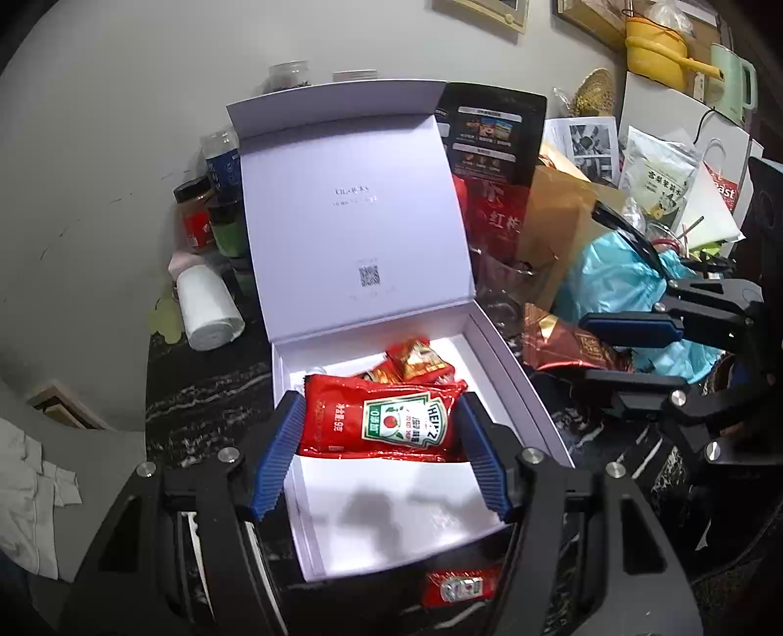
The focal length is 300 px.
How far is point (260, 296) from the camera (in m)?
0.280
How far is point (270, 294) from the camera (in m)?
0.282
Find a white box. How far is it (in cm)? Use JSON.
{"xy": [346, 177], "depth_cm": 28.4}
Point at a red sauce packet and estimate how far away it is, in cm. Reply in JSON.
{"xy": [355, 418], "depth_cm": 11.1}
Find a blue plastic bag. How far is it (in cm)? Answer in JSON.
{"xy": [607, 279], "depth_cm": 23.4}
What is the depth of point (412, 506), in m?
0.231
